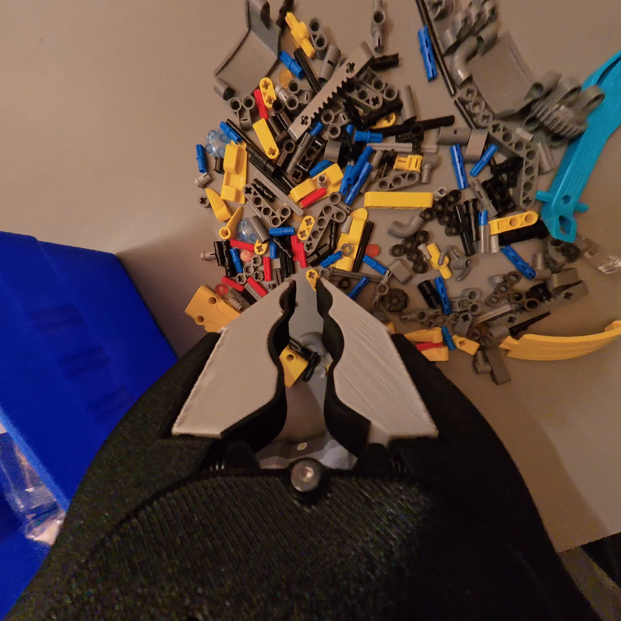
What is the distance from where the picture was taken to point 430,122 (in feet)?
0.476

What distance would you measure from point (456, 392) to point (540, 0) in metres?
0.208

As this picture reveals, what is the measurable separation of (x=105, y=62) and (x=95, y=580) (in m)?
0.246

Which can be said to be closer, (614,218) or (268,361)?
(268,361)

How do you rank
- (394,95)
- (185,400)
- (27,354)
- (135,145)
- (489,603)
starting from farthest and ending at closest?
(135,145) → (394,95) → (27,354) → (185,400) → (489,603)

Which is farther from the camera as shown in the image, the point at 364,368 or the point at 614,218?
the point at 614,218

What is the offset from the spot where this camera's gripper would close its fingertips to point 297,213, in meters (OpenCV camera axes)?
(-0.008, -0.044, 0.006)

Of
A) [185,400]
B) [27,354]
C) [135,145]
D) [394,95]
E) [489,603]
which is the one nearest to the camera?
[489,603]

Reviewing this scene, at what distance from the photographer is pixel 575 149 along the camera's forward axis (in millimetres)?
138

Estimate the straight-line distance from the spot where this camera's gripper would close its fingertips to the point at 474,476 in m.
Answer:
0.115

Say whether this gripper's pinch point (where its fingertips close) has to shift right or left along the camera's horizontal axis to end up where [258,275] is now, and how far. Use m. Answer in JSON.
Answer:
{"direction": "left", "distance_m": 0.035}

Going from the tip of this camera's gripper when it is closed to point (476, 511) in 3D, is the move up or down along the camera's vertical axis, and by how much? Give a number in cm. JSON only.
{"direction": "down", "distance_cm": 5.2}

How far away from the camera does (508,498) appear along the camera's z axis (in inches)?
2.06

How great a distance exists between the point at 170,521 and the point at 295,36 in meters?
0.211

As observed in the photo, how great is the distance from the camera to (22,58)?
16.4 cm

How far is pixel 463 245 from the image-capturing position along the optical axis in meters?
0.157

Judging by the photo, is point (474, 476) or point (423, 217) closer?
point (474, 476)

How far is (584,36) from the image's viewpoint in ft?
0.445

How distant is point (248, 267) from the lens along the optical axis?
0.173m

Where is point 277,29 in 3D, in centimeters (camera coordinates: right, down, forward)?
(-1.7, -14.6, 13.5)

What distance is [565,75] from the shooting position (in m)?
0.140

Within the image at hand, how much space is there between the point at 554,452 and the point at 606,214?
0.503 feet

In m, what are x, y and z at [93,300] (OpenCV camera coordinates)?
(-0.119, -0.006, 0.144)

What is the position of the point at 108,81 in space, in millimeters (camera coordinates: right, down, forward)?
(-125, -142, 162)

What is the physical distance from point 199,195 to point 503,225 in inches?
7.29

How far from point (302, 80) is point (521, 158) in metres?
0.130

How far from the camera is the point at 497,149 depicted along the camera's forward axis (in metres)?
0.146
